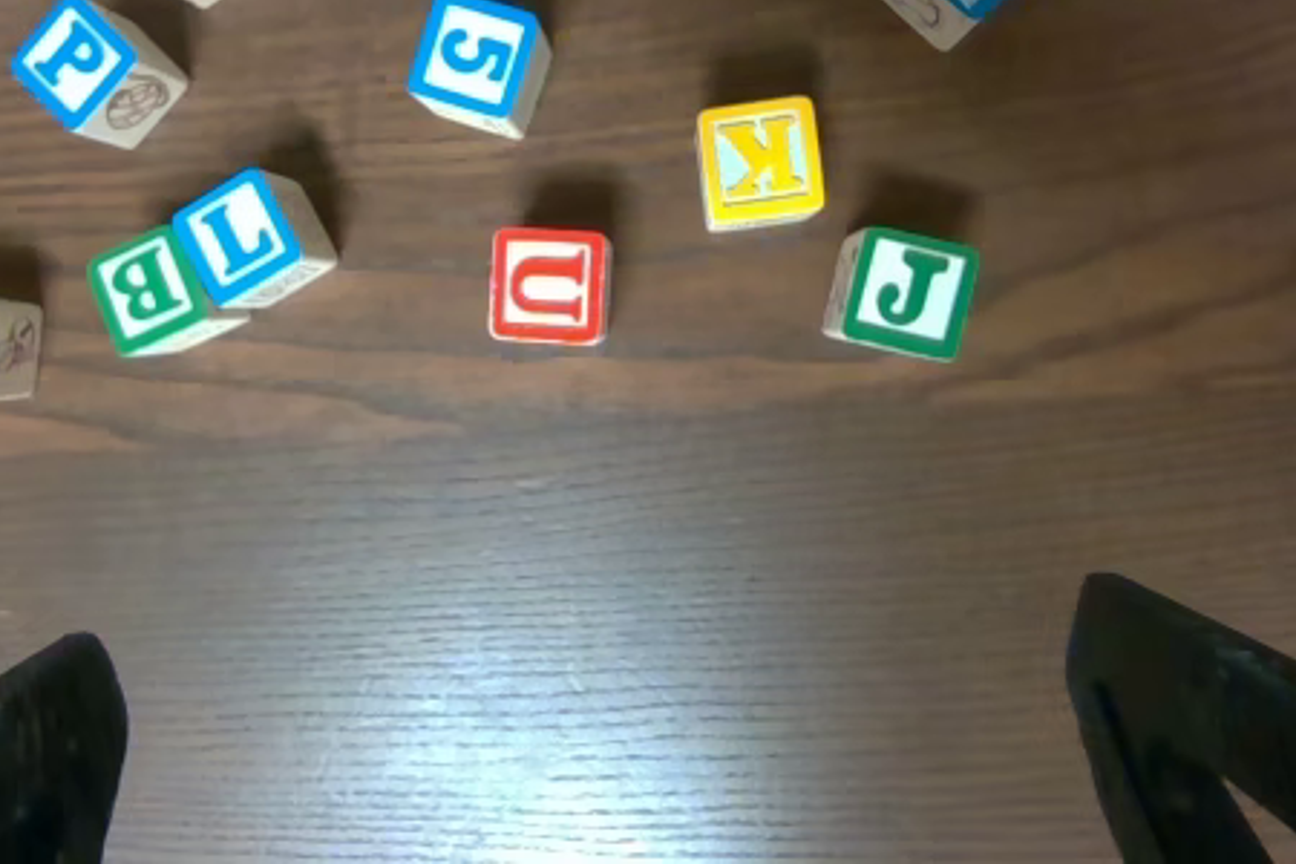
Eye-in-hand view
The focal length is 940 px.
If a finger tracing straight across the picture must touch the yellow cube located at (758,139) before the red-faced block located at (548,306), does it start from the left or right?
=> right
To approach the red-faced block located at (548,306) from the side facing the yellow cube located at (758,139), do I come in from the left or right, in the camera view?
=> right
